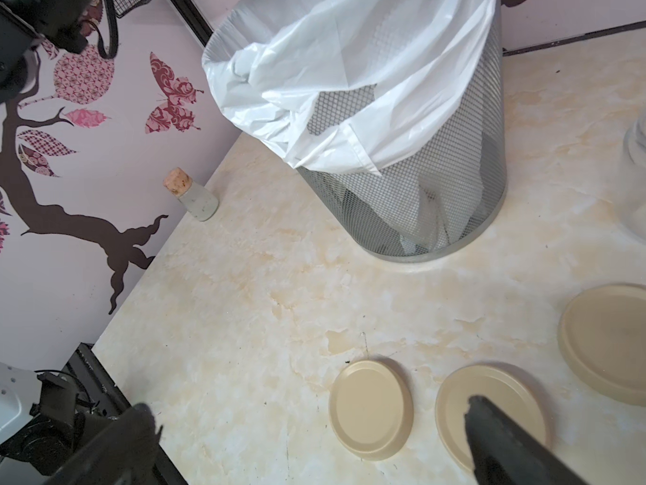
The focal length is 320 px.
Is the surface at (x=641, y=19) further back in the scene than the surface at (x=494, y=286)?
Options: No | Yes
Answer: Yes
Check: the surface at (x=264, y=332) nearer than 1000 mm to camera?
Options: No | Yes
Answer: Yes
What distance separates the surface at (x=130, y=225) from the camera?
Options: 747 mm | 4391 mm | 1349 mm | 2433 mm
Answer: 747 mm
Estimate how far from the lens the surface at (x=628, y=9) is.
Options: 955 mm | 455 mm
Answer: 455 mm
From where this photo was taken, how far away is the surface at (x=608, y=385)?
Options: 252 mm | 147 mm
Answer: 252 mm
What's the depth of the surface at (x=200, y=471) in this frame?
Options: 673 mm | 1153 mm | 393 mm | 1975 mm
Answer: 393 mm
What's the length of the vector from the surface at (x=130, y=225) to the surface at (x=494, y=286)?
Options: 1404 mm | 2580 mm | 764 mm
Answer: 764 mm
